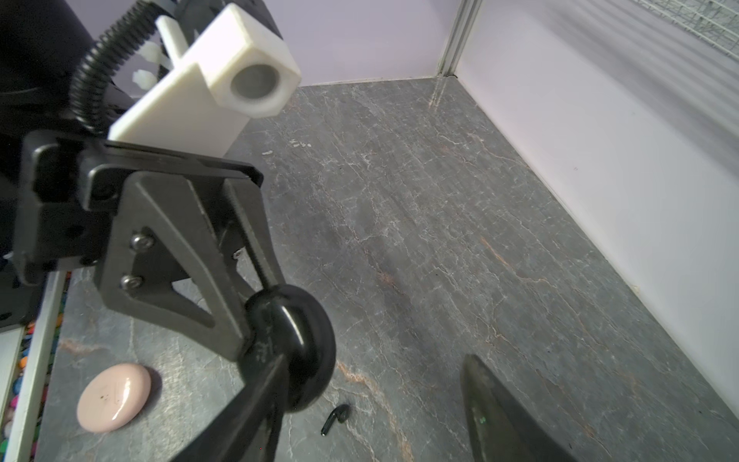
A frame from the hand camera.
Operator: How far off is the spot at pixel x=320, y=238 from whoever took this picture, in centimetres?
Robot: 35.8 cm.
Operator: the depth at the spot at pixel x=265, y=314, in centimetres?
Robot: 10.4 cm.
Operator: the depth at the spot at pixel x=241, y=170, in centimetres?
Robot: 16.7 cm.
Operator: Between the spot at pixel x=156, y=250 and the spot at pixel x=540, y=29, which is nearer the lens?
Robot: The spot at pixel x=156, y=250.
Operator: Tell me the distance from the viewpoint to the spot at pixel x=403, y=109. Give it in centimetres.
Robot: 54.7 cm.
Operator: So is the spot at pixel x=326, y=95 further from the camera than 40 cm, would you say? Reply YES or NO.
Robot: YES.
